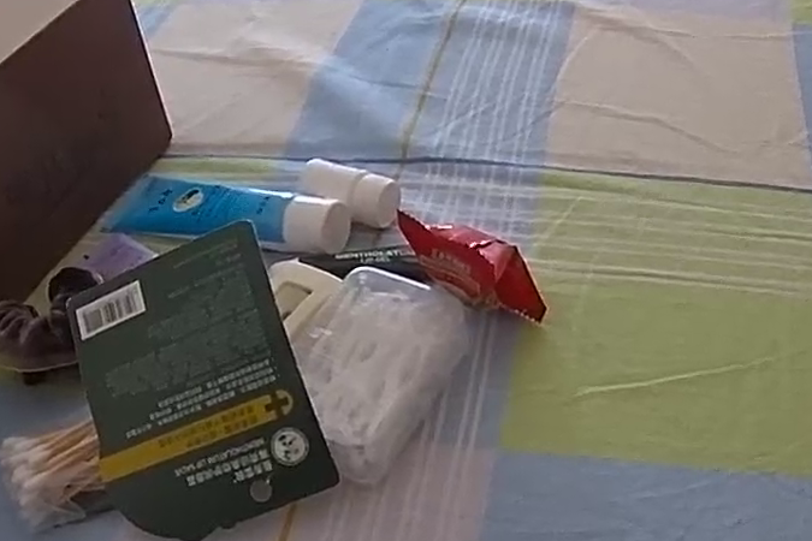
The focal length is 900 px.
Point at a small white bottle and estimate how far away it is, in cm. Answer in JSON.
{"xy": [349, 191], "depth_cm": 43.1}
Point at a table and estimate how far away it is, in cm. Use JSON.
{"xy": [746, 281], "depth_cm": 39.3}
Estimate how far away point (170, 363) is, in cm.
34.5
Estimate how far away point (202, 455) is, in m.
0.340
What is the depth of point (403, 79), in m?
0.520
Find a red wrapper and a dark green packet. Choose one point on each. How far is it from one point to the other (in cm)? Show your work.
Red wrapper: at (481, 275), depth ≈ 35.4 cm
Dark green packet: at (199, 378), depth ≈ 34.1 cm
Offset in the image plane ≈ 11.7 cm
Depth offset = 35.4 − 34.1 = 1.3 cm
Distance = √(offset in the image plane² + depth offset²) = √(11.7² + 1.3²) = 11.8 cm
